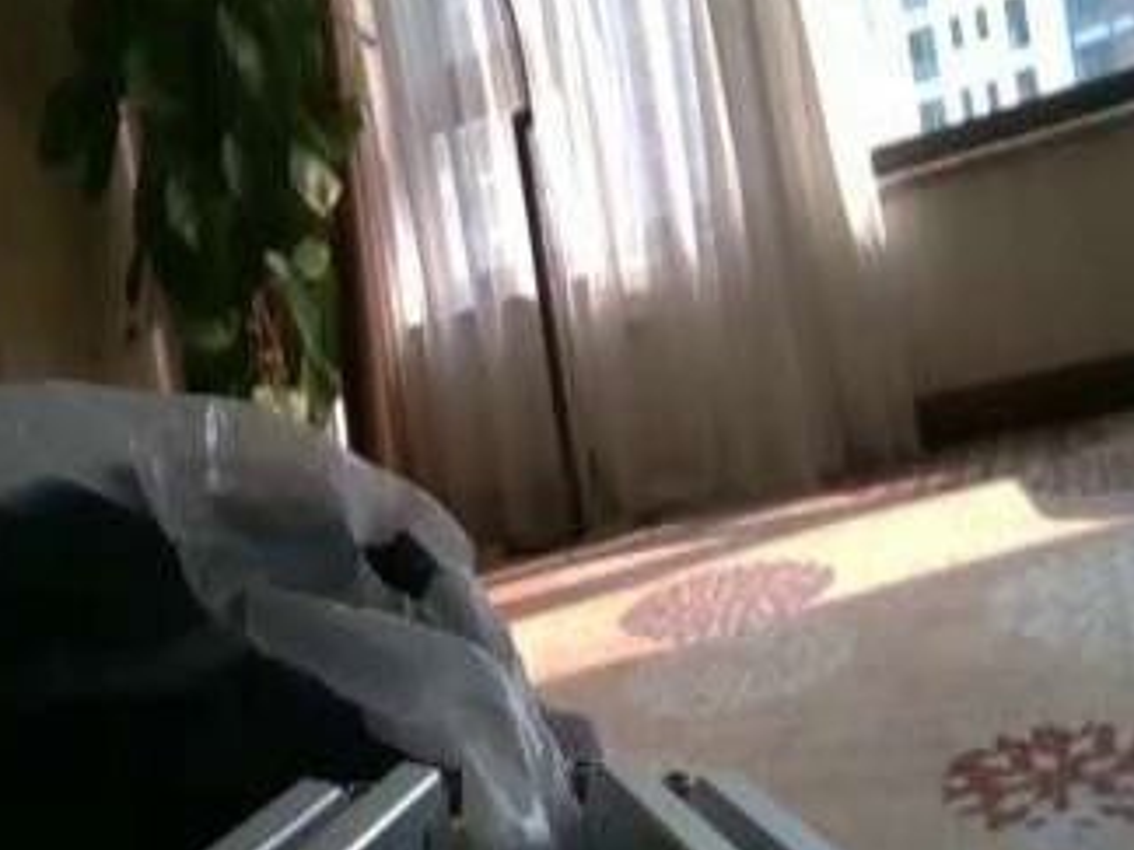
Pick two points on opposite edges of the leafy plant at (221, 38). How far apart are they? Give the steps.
Real size ≈ 59.8 cm
Edges: (51, 100), (321, 3)
Size in the image = √((321 − 51)² + (100 − 3)²) = 287 px
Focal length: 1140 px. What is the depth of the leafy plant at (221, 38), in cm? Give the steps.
Depth = focal length × real size / size in the image = 1140 × 59.8 / 287 = 237.5 cm
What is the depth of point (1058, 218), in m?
2.360
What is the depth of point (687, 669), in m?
1.592
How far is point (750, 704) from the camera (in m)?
1.394
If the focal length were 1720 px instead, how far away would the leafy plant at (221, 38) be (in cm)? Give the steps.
Depth = focal length × real size / size in the image = 1720 × 59.8 / 287 = 358.4 cm
